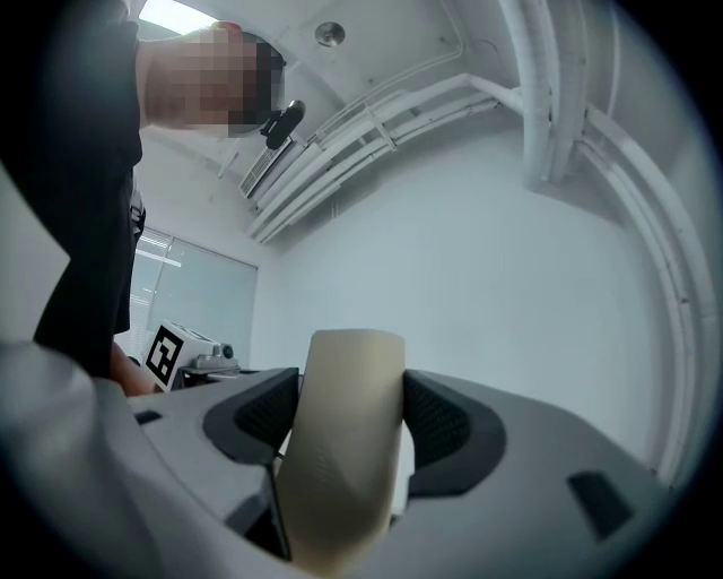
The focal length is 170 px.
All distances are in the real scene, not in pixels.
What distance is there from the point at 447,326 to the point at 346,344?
919 millimetres

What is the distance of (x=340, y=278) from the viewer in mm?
1403

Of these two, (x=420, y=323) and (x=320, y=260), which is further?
(x=320, y=260)

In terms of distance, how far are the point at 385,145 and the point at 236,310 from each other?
80.40 inches

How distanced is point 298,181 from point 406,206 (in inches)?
36.93

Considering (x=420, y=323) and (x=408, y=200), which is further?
(x=408, y=200)

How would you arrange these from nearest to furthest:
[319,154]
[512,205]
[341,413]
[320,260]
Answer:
[341,413], [512,205], [319,154], [320,260]

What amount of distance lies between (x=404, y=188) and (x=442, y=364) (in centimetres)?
127.0

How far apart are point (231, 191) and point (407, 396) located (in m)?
2.597

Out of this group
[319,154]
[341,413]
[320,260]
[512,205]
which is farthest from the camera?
[320,260]

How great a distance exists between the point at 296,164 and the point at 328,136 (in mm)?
362

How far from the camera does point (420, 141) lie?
4.003 feet

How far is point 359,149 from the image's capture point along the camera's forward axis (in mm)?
1104

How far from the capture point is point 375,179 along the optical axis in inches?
56.55

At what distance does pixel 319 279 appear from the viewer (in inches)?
61.51

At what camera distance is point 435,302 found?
931 millimetres

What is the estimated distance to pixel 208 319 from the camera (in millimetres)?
1303

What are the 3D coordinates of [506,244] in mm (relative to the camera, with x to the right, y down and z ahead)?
(791, -237, 749)

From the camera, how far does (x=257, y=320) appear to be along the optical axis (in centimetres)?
167.6

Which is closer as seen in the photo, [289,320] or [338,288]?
[338,288]

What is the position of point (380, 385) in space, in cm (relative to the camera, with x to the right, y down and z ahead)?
(1.1, 5.7, 9.2)

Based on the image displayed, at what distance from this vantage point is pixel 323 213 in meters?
1.786

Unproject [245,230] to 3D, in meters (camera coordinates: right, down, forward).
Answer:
(-1.397, -0.707, 1.785)
